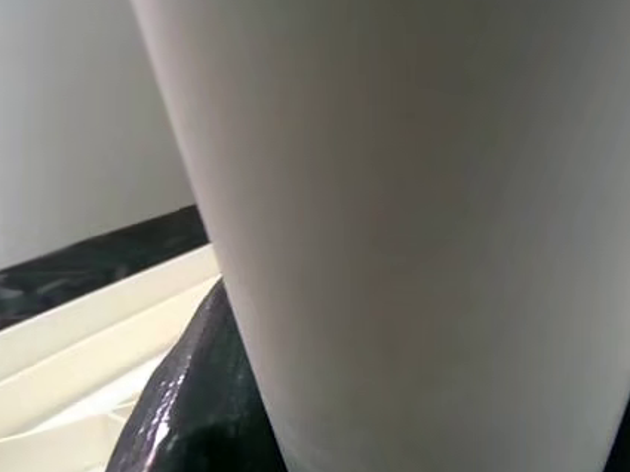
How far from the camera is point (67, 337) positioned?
1.256 ft

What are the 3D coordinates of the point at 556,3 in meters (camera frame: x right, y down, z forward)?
(0.017, -0.016, 0.039)

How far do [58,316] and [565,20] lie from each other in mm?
393

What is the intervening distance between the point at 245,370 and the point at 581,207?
3.8cm

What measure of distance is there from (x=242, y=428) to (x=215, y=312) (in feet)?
0.052

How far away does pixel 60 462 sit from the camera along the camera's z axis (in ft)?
0.969

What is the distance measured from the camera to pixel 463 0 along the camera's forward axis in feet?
0.130

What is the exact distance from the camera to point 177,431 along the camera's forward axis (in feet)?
0.200

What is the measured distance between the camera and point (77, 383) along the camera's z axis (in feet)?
1.099

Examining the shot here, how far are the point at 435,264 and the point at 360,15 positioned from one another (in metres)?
0.022

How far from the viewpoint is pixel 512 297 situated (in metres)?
0.053

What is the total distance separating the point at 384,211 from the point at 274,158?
0.010m

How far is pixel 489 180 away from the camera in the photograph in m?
0.047

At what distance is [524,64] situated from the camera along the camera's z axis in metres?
0.042

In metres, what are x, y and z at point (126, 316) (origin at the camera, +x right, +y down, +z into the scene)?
(-0.123, 0.053, 0.411)

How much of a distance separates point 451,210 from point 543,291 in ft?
0.042

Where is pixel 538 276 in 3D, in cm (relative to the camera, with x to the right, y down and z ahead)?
(2.0, 0.4, 5.2)

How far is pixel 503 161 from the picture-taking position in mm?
46
